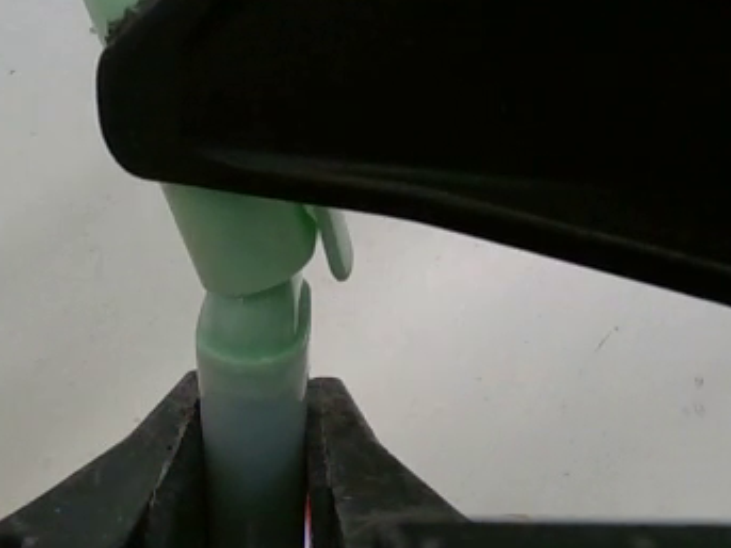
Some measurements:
The depth of the spot at pixel <717, 416> is 42.6 centimeters.
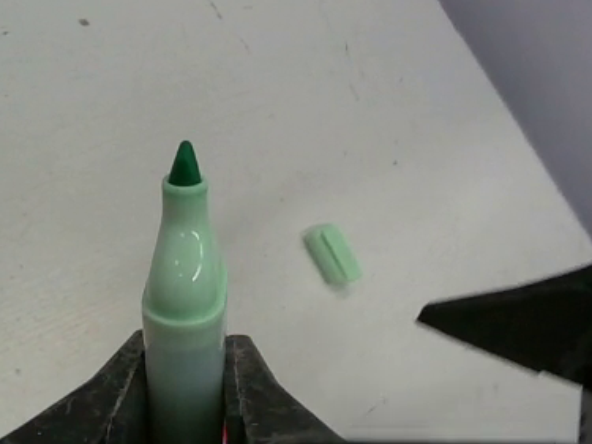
The depth of the spot at pixel <191, 245> is 9.9 centimeters.
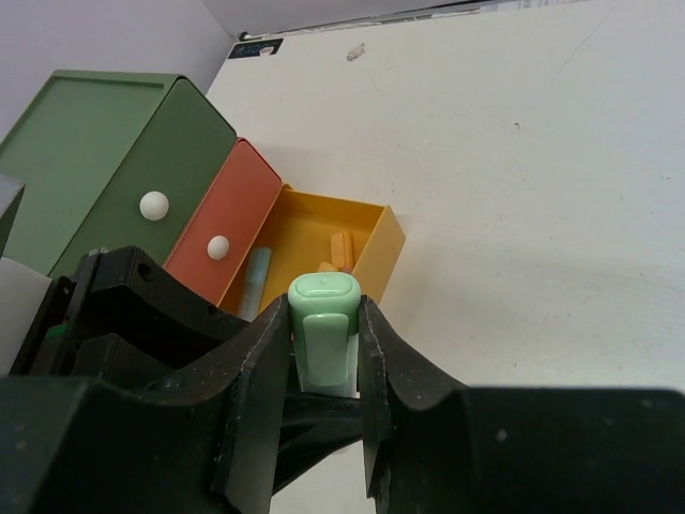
The depth of the spot at pixel <461, 392> is 3.4 centimeters.
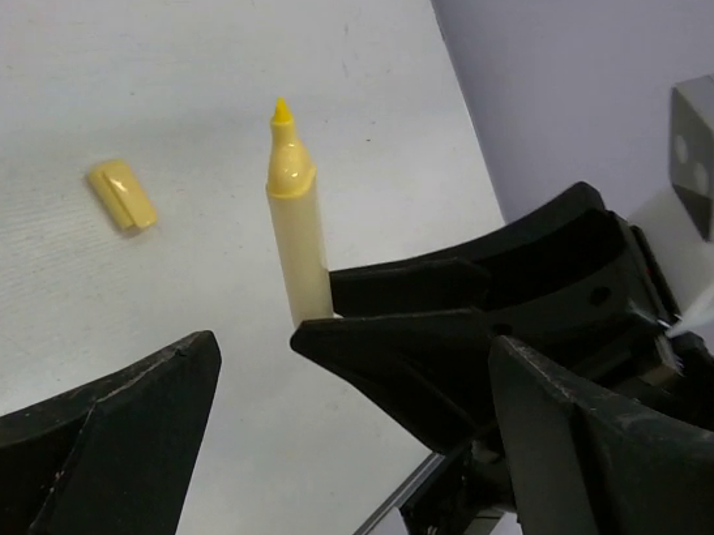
The depth of the spot at pixel <474, 154> is 62.8 centimeters.
